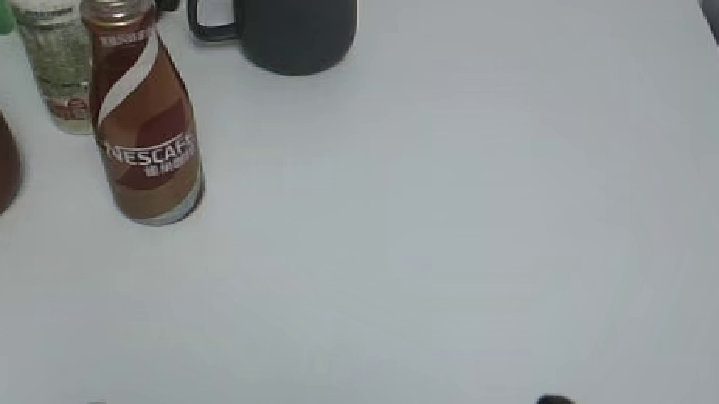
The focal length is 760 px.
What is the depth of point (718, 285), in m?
0.439
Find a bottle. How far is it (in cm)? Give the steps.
Position in the image: (140, 104)
Opposite edges: (91, 96), (181, 81)
Size in the image = √((181 − 91)² + (96 − 81)²) = 91 px
Physical size ≈ 4.7 cm
Distance from the camera = focal length × physical size / size in the image = 760 × 4.7 / 91 = 39.3 cm
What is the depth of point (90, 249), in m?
0.447
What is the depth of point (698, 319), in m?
0.425
